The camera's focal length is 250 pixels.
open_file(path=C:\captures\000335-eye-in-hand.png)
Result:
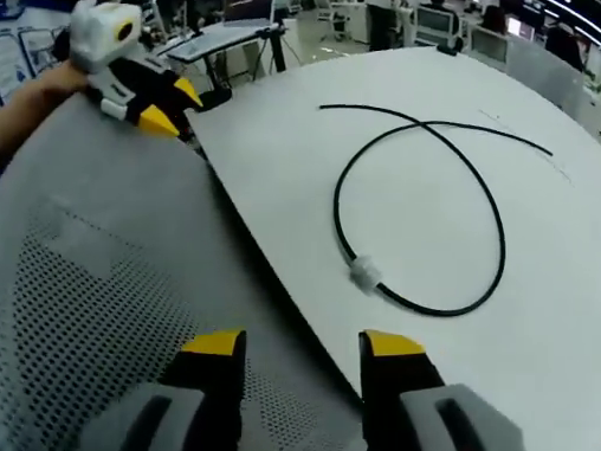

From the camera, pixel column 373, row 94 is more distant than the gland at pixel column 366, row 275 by 257 millimetres.
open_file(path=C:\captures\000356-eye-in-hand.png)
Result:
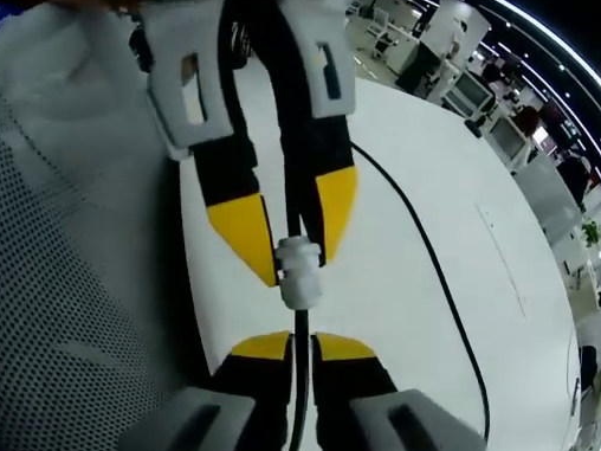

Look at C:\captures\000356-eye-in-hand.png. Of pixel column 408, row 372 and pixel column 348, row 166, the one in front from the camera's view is pixel column 348, row 166.
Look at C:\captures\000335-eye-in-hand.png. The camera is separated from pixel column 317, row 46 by 3502 millimetres.
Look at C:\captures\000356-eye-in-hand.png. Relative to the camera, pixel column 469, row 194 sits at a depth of 487 millimetres.
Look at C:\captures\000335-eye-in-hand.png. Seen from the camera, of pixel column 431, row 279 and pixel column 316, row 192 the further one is pixel column 316, row 192.
